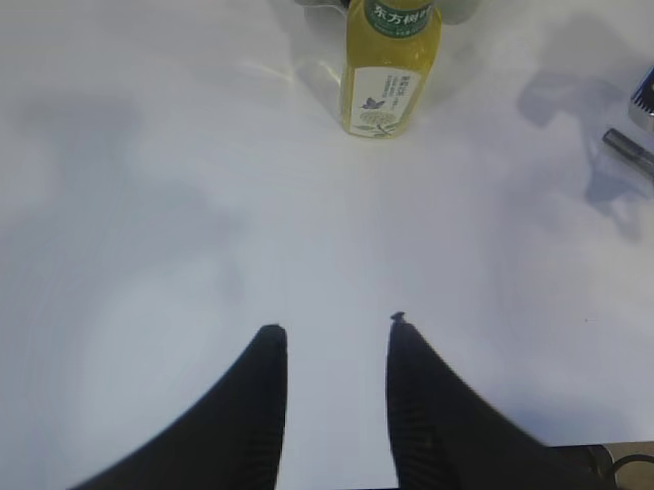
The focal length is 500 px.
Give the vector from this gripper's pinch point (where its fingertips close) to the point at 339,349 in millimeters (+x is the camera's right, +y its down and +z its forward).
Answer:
(8, 68, 293)

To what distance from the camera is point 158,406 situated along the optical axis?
0.403m

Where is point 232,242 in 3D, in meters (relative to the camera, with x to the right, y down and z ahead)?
(-0.081, 0.012, 0.429)

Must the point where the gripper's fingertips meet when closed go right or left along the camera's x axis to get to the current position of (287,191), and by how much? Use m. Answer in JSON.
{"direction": "left", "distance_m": 0.037}

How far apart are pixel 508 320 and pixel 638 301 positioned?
4.38 inches

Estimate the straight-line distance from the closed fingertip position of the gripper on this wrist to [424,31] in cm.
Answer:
24.9

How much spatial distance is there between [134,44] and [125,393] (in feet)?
1.006

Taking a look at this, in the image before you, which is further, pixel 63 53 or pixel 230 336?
pixel 63 53

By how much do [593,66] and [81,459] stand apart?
55.0 cm

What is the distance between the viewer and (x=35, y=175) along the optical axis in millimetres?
438

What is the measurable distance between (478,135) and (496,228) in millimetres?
85

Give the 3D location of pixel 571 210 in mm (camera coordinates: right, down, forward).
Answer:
(212, -15, 440)

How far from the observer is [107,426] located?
399 millimetres

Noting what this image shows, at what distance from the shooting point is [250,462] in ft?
0.248

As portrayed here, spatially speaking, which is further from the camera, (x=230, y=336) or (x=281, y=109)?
(x=281, y=109)

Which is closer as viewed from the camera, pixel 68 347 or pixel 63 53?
pixel 68 347

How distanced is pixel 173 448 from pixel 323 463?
1.189 ft

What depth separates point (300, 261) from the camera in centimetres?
42.7

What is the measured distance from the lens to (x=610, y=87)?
0.462 m

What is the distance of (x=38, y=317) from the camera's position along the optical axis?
0.414 meters

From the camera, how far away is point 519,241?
0.433 meters

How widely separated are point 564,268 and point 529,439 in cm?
39.5

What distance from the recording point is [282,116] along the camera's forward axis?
0.452 m

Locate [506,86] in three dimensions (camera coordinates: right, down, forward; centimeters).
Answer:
(16.3, -13.0, 46.1)

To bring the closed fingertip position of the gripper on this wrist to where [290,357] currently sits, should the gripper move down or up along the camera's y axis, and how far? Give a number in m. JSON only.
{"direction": "down", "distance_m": 0.074}
